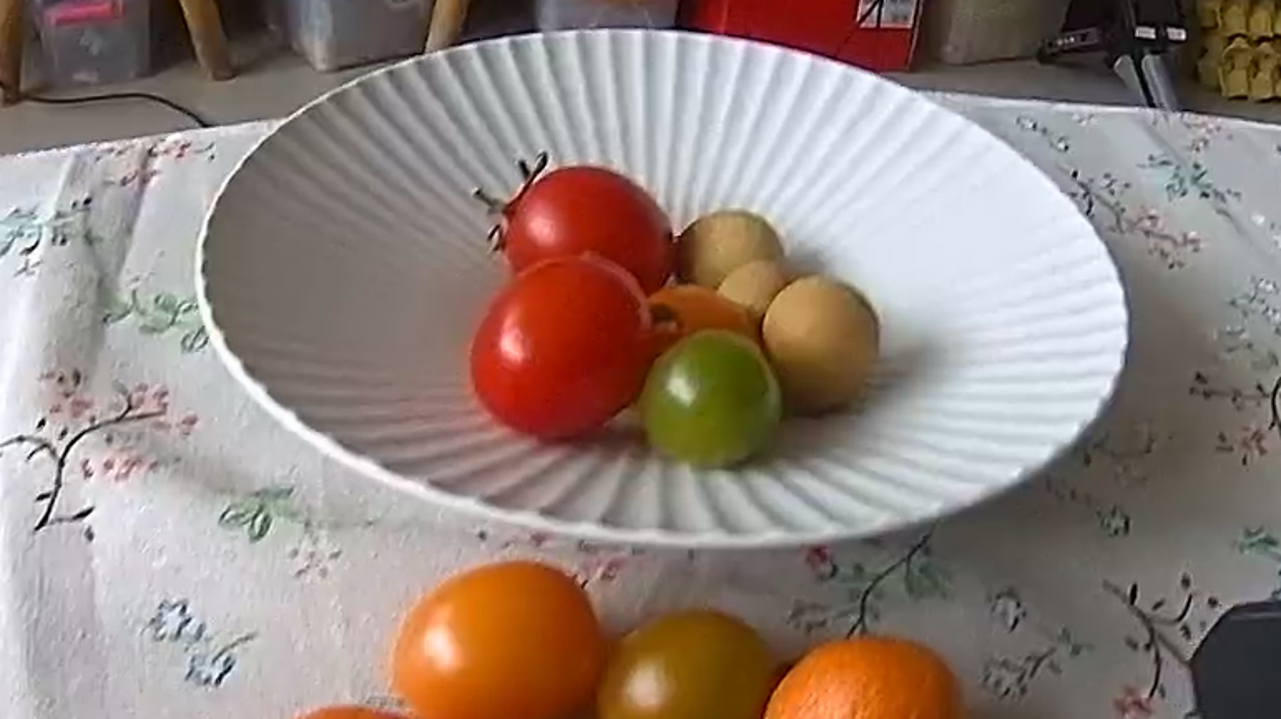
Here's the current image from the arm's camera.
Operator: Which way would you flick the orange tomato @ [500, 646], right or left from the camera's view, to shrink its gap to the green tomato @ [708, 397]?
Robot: right
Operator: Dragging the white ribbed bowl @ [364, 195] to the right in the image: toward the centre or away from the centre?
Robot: toward the centre
